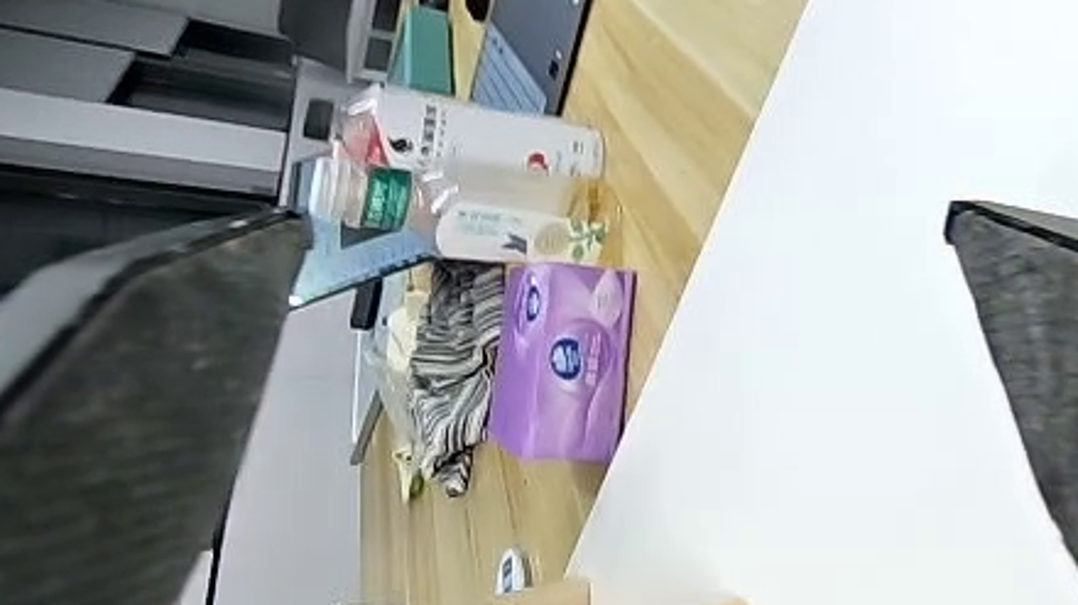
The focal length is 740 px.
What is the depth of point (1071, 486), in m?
0.074
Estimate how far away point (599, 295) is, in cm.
49.1
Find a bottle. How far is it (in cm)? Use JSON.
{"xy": [508, 224], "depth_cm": 52.9}
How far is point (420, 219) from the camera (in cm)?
51.2
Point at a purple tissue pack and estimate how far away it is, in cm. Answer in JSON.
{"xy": [557, 407], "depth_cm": 47.3}
